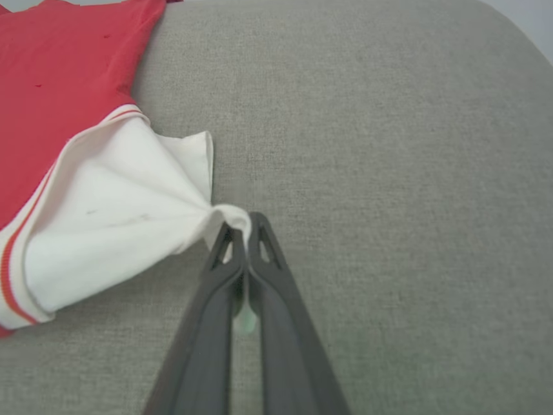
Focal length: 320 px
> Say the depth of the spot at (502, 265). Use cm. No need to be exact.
17
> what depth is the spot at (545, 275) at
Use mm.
165
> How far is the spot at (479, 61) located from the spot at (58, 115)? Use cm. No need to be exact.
32
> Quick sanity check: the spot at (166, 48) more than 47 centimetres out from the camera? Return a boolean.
false
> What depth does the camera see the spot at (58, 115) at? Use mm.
202
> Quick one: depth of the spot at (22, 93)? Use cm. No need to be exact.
22
